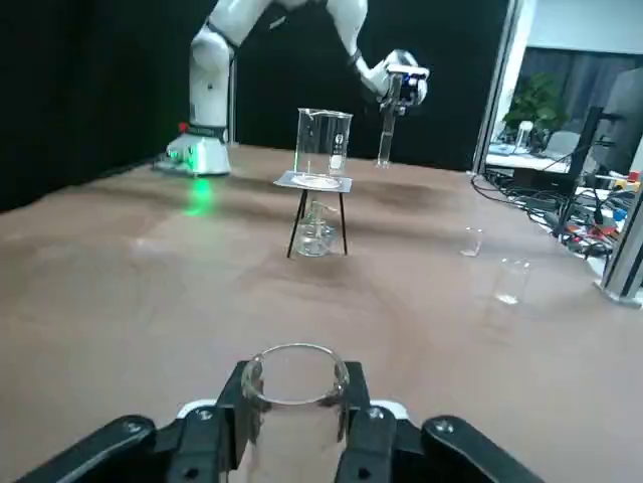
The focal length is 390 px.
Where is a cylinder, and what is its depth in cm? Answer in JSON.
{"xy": [325, 130], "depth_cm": 62.0}
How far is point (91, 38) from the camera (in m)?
0.933
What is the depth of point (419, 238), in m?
0.850
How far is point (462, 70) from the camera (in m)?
1.605
